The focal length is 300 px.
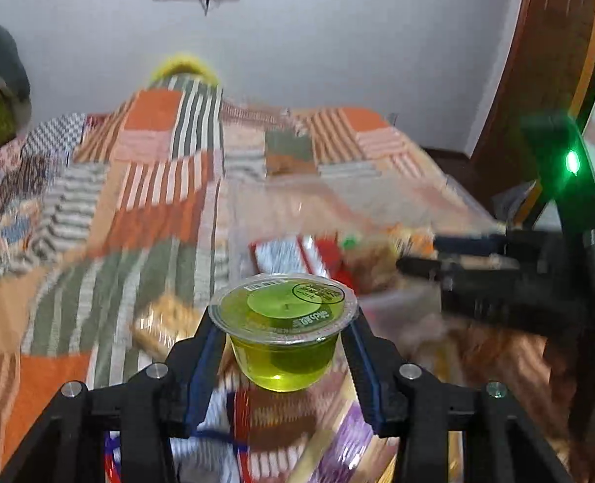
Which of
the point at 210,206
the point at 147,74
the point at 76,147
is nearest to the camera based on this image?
the point at 210,206

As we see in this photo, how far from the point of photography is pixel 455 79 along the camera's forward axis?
164.5 cm

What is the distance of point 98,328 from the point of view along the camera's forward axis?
20.9 centimetres

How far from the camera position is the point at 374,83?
1.554 metres

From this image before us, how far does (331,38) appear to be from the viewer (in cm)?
130.5

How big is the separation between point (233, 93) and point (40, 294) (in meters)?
1.409

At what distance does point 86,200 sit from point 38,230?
0.332ft

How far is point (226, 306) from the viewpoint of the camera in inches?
4.36

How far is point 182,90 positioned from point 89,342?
653 mm

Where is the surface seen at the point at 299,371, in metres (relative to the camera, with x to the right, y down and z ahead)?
(0.001, 0.049, 0.108)

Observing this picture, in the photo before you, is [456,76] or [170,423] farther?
[456,76]

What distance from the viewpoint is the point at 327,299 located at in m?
0.116

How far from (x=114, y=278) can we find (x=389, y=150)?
0.587 metres

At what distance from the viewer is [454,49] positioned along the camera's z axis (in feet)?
4.835

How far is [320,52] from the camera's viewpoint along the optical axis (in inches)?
52.95

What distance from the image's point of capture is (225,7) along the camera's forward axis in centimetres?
105.3

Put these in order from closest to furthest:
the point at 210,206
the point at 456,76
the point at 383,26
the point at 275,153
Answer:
the point at 210,206 → the point at 275,153 → the point at 383,26 → the point at 456,76

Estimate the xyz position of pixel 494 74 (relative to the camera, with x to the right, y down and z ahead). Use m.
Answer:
(1.489, -1.234, 1.637)

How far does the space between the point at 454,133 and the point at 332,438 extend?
7.823ft

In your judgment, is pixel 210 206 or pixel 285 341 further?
pixel 210 206

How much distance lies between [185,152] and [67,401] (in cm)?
52.7

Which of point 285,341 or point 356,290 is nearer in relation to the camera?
point 285,341

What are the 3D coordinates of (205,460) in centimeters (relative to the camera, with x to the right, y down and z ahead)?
(-5.1, 12.5, 13.3)
